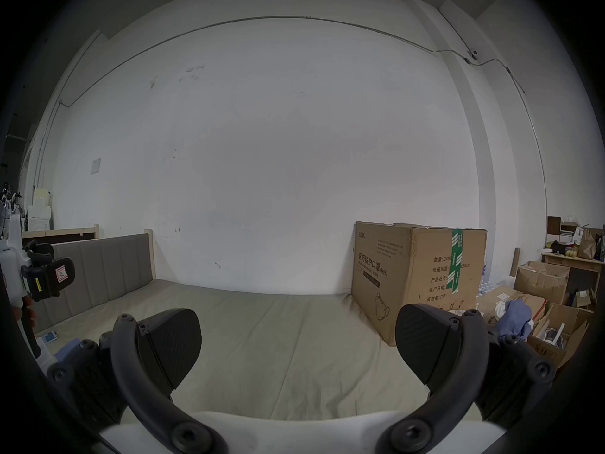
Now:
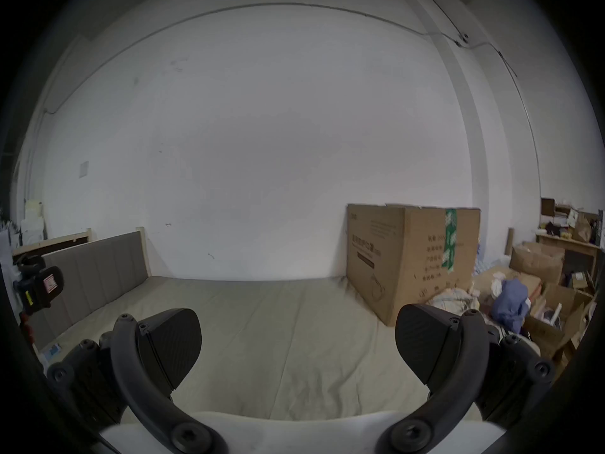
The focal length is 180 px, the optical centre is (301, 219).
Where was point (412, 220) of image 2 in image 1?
[419, 240]
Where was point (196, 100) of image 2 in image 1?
[213, 110]
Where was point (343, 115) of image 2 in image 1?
[355, 133]
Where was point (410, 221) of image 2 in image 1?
[416, 241]
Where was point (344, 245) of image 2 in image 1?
[351, 263]
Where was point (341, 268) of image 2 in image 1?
[347, 286]
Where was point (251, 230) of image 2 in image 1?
[259, 242]
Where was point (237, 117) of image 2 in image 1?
[252, 130]
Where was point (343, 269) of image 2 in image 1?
[349, 287]
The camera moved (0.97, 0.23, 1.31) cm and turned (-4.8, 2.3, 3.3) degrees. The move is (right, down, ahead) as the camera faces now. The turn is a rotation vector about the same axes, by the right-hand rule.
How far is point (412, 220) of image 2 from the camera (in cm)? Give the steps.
In image 1: (419, 240)
Lens distortion: too large to triangulate
Depth by eye: about 56.1 cm
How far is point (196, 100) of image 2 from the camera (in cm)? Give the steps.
In image 1: (213, 110)
Lens distortion: too large to triangulate
Depth by eye: about 100.2 cm
